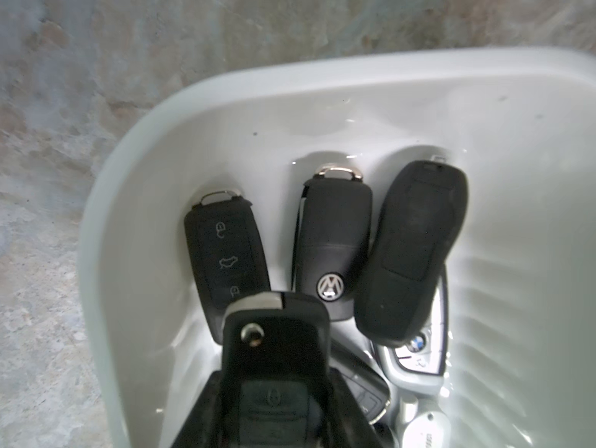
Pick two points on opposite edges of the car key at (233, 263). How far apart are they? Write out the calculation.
True size: about 3.3 cm
Edge pixels: (193, 273), (264, 257)
Size in pixels = sqrt((264 - 193)^2 + (273 - 257)^2) = 73 px
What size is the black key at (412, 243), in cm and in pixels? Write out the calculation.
True size: about 7.7 cm
Edge pixels: (379, 343), (439, 163)
Size in pixels = sqrt((439 - 379)^2 + (343 - 163)^2) = 190 px
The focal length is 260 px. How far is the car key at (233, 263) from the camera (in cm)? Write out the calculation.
Depth = focal length * true size / size in pixels = 260 * 3.3 / 73 = 11.8 cm
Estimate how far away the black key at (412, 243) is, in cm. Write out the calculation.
Depth = focal length * true size / size in pixels = 260 * 7.7 / 190 = 10.5 cm
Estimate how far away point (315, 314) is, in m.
0.07
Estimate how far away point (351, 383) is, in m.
0.13
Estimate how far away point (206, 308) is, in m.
0.12
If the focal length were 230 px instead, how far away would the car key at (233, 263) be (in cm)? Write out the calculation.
Depth = focal length * true size / size in pixels = 230 * 3.3 / 73 = 10.4 cm
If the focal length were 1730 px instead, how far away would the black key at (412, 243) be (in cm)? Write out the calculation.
Depth = focal length * true size / size in pixels = 1730 * 7.7 / 190 = 70.1 cm
